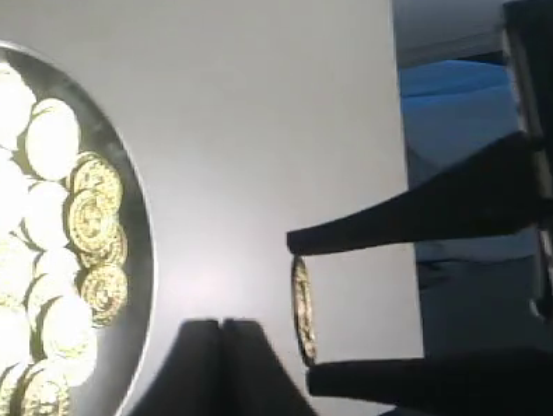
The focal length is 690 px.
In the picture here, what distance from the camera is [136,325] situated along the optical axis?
0.380m

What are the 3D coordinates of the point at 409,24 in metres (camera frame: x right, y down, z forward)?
(0.278, -0.387, 1.473)

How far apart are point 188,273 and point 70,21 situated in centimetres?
17.8

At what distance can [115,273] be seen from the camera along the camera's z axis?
14.57 inches

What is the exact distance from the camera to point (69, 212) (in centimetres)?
34.4

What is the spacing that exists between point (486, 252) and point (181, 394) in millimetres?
2154

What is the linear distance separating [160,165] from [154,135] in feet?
0.066

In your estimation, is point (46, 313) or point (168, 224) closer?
point (46, 313)

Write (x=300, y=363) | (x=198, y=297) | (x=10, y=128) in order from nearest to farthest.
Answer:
(x=10, y=128) → (x=198, y=297) → (x=300, y=363)

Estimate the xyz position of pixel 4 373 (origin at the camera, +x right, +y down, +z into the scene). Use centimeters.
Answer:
(-11.9, 7.2, 29.7)

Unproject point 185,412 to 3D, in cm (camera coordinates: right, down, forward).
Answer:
(-1.1, 2.5, 8.5)

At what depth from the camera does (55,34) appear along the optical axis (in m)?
0.360

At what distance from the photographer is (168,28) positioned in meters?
0.464

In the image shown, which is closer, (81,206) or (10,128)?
(10,128)

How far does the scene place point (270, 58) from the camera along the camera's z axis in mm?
616

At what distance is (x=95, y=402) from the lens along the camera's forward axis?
350 millimetres

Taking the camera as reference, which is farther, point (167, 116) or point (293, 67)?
point (293, 67)

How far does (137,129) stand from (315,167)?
293 millimetres

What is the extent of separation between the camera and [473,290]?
1.696 m

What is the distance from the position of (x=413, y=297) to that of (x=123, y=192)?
652 mm

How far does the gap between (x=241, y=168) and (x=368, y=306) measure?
309 mm

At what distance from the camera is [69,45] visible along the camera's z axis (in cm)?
37.0

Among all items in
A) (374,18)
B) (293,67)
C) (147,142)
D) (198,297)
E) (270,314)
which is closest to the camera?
(147,142)
